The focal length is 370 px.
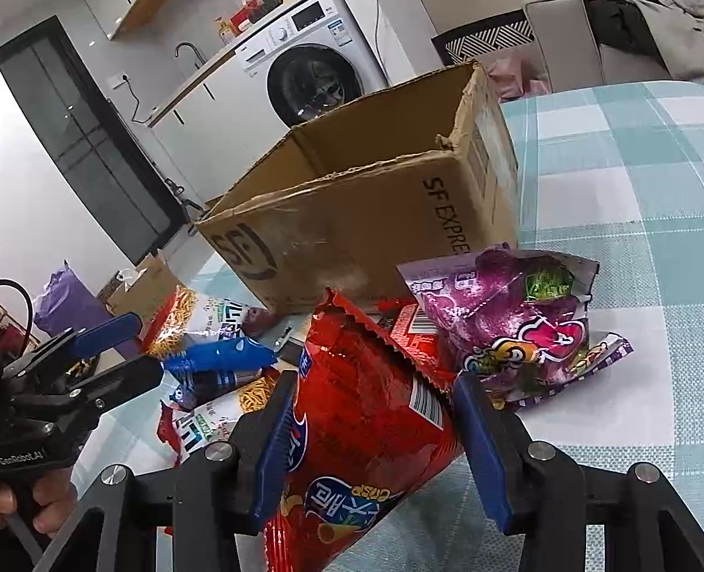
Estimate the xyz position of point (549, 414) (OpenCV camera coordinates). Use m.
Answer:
(0.092, 0.060, 0.148)

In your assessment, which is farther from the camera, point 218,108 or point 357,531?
point 218,108

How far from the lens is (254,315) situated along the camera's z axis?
0.287 metres

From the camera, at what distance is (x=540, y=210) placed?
252 mm

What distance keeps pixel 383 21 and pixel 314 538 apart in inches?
65.14

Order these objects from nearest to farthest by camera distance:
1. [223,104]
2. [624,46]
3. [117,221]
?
[624,46], [223,104], [117,221]

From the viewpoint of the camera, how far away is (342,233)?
0.686 feet

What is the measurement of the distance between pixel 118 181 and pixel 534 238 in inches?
113.99

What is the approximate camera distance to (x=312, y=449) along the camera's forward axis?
0.088m

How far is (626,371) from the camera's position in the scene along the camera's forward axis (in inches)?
5.47

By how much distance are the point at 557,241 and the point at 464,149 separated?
118mm

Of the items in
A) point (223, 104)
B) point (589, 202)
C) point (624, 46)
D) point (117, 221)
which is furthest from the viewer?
point (117, 221)

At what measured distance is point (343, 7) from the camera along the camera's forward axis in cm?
124.2

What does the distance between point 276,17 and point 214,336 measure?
1.763m

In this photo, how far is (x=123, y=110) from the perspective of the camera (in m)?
2.229

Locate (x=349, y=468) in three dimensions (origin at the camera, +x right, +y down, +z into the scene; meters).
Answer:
(-0.001, 0.048, 0.089)

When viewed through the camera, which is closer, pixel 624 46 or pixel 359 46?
pixel 624 46

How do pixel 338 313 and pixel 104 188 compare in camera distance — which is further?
pixel 104 188

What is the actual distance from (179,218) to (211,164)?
22.32 inches

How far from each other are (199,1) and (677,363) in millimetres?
3122

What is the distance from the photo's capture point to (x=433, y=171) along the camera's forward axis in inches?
6.09

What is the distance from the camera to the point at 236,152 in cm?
230.3

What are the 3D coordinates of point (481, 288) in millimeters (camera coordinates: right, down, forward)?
(56, 1, 155)
